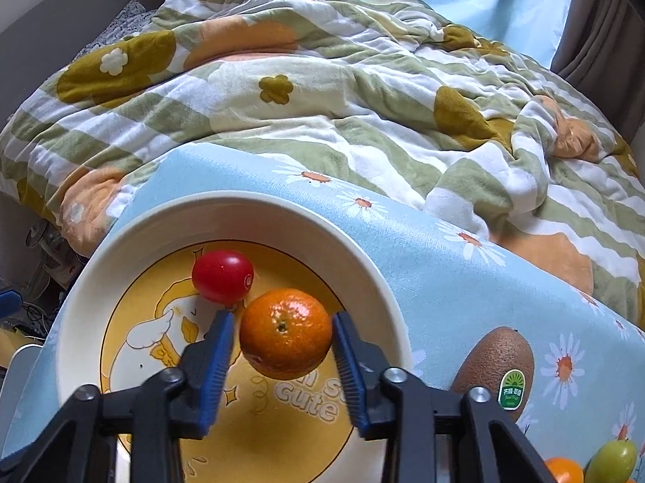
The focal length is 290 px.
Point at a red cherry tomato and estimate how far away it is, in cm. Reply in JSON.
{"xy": [222, 276], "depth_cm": 15.0}
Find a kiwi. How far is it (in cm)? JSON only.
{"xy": [496, 369], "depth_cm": 10.5}
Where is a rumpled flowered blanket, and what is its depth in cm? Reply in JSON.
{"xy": [327, 89], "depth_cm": 47.5}
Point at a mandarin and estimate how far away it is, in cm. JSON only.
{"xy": [285, 332], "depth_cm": 9.6}
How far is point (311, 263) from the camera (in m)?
0.162
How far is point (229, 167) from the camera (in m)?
0.227
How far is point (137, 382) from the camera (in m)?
0.151
